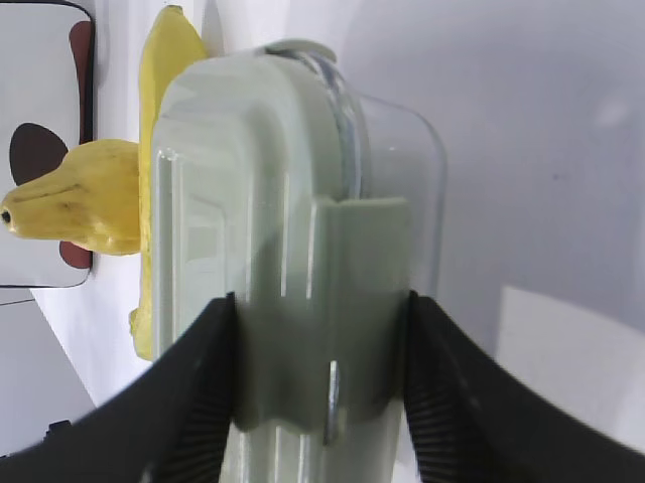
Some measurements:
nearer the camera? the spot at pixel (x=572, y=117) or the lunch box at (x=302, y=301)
The lunch box at (x=302, y=301) is closer to the camera.
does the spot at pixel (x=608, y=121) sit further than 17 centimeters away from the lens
Nope.
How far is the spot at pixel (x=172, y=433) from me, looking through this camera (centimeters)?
About 7 centimeters from the camera.
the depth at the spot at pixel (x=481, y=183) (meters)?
That's 0.14 meters.
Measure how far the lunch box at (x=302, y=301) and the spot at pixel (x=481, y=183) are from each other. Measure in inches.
My estimate is 3 inches.
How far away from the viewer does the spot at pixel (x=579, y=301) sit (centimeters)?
Roughly 12 centimeters from the viewpoint.
